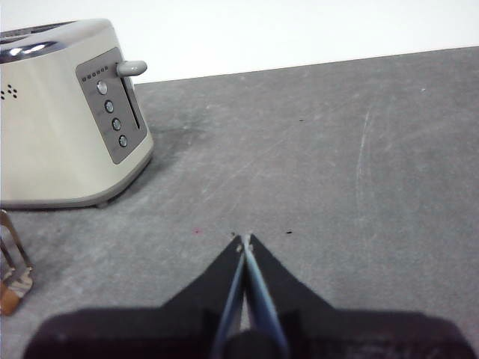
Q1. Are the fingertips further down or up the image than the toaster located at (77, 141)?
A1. down

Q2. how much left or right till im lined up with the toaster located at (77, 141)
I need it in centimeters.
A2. left: 16.7 cm

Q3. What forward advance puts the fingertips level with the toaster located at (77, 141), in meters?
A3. 0.223 m

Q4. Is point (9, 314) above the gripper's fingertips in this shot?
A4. no

